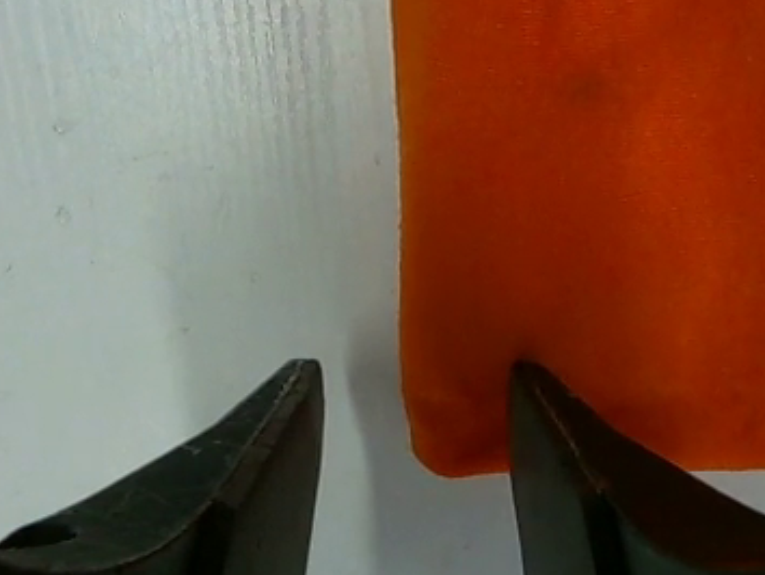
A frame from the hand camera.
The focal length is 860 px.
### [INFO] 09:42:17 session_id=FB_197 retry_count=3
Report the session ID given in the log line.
The session ID is FB_197.

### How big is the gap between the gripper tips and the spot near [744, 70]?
~3.0 inches

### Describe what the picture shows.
Two dark gripper fingers are positioned around the edge of an orange piece of fabric near its rounded corner, on a pale surface.

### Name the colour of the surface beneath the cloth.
White or pale grey

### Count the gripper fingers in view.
There are two gripper fingers in view.

